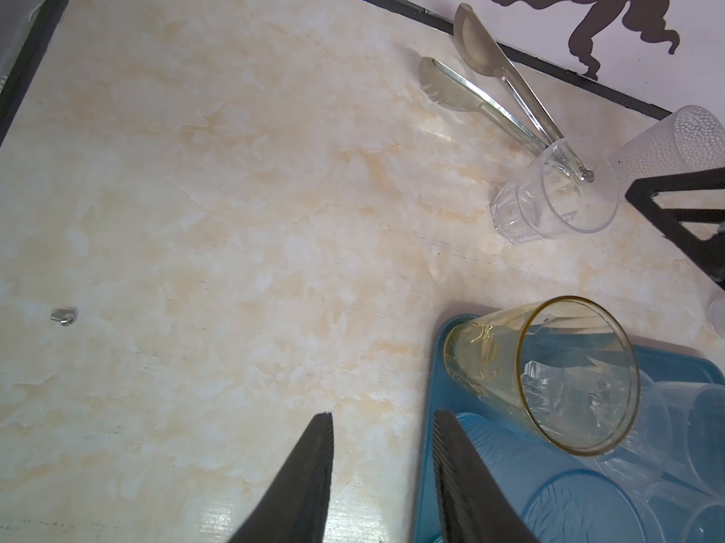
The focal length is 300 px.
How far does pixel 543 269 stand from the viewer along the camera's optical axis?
335 mm

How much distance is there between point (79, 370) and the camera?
25.6 cm

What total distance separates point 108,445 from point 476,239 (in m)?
0.367

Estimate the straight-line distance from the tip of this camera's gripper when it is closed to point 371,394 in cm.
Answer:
20.1

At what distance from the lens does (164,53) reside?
11.72 inches

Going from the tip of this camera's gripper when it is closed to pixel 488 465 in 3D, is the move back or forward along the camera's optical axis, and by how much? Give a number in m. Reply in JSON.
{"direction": "forward", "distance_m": 0.103}

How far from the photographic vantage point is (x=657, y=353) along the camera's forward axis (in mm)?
335

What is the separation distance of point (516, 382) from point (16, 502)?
35.6 centimetres

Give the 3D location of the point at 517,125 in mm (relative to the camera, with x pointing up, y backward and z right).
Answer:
(156, -332, 177)

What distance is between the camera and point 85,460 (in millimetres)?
249

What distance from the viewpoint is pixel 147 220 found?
27.7cm

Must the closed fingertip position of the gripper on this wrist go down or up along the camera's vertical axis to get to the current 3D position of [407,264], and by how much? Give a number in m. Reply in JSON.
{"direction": "up", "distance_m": 0.055}

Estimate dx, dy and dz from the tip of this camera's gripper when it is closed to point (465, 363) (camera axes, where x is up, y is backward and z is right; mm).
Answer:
(-22, -147, 78)

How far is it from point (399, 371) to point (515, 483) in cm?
13.6

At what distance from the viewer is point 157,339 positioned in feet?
0.874

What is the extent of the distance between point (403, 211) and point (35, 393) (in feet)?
1.093

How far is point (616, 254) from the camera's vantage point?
1.162 feet

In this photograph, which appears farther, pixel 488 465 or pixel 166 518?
pixel 166 518

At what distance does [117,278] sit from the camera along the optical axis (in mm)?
268

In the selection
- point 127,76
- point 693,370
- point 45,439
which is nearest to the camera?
point 45,439

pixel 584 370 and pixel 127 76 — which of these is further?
pixel 127 76

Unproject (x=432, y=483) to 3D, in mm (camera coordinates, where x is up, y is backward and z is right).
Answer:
(-183, -283, 65)

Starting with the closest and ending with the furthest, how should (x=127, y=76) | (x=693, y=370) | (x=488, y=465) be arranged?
(x=488, y=465) → (x=127, y=76) → (x=693, y=370)

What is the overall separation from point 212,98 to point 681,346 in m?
0.590

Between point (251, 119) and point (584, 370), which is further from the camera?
point (251, 119)

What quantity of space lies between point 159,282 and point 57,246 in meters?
0.081

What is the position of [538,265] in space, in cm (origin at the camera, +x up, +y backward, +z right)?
(0.6, -33.4, 20.0)
